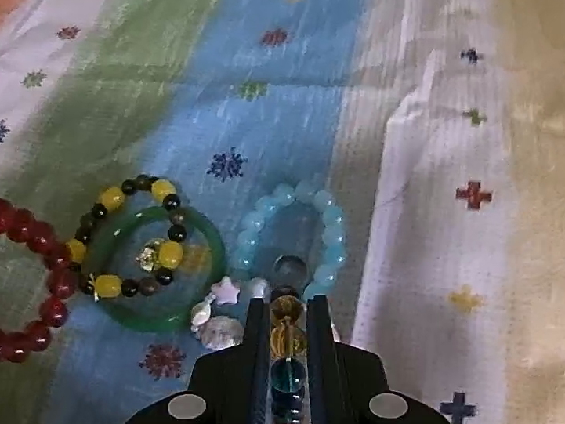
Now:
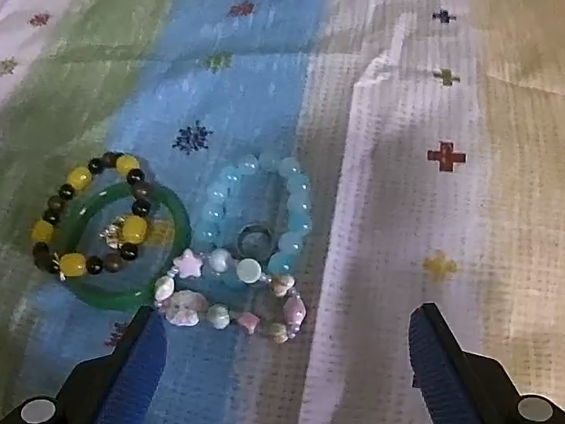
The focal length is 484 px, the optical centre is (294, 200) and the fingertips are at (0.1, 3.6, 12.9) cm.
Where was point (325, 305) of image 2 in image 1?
[358, 335]
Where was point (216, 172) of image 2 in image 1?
[251, 200]
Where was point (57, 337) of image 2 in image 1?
[90, 357]
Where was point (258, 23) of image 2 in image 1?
[292, 52]
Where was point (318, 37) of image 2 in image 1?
[351, 70]
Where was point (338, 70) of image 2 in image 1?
[372, 104]
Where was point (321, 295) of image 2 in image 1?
[354, 326]
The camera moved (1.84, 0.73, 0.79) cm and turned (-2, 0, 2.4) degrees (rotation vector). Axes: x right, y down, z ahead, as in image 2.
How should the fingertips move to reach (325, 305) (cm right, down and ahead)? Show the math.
Match in image 1: (358, 335)
Lens distortion: small
Corrected for the turn = (358, 335) rotated by (2, 0, -2.4) degrees = (363, 314)
Disparity in x = 363 - 325 = 38 px
Pixels from centre = 363 - 294 = 69 px
Depth = (focal length * move right - pixels from centre * move ahead) / disparity = (484 * 1.84 - 69 * 0.79) / 38 = (890.56 - 54.51) / 38 = 836.05 / 38 = 22.0 cm
Right of the camera = (x - centre x) * depth / focal length = (325 - 294) * 22.0 / 484 = 1.4 cm
Down from the camera = (y - centre y) * depth / focal length = (305 - 200) * 22.0 / 484 = 4.8 cm
From the fingertips = (right, down, depth) - fingertips = (1.4, 4.8, 22.0) - (0.1, 3.6, 12.9) = (1.3, 1.2, 9.1) cm
Between the fingers? no
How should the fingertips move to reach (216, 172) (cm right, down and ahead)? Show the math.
Match in image 1: (251, 200)
Lens distortion: small
Corrected for the turn = (251, 200) rotated by (2, 0, -2.4) degrees = (251, 185)
Disparity in x = 251 - 216 = 35 px
Pixels from centre = 251 - 294 = -43 px
Depth = (focal length * move right - pixels from centre * move ahead) / disparity = (484 * 1.84 - (-43) * 0.79) / 35 = (890.56 - (-33.97)) / 35 = 924.53 / 35 = 26.4 cm
Right of the camera = (x - centre x) * depth / focal length = (216 - 294) * 26.4 / 484 = -4.3 cm
Down from the camera = (y - centre y) * depth / focal length = (172 - 200) * 26.4 / 484 = -1.5 cm
From the fingertips = (right, down, depth) - fingertips = (-4.3, -1.5, 26.4) - (0.1, 3.6, 12.9) = (-4.4, -5.1, 13.5) cm
Between the fingers? no
